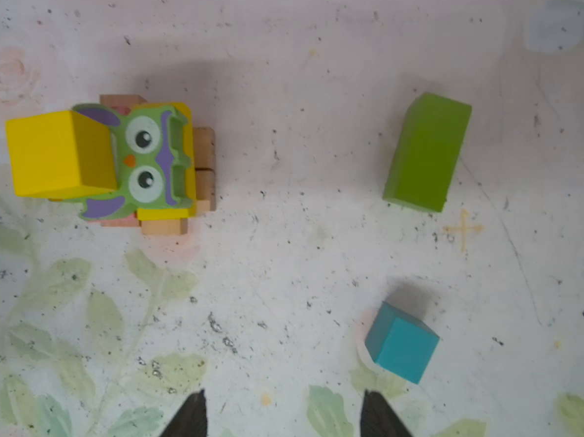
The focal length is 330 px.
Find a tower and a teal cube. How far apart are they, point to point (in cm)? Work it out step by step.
Tower: pixel (107, 166), depth ≈ 15.6 cm
Teal cube: pixel (401, 342), depth ≈ 19.7 cm
Difference across the image ≈ 17.9 cm
Depth difference = 19.7 - 15.6 = 4.1 cm
Straight-line distance = √(difference across the image² + depth difference²) = √(17.9² + 4.1²) = 18.4 cm
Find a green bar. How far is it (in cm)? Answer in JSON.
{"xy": [427, 153], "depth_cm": 19.1}
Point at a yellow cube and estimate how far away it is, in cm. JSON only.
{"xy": [50, 156], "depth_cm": 13.6}
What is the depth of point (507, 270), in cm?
22.1
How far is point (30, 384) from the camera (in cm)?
23.8
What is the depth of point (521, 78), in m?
0.22
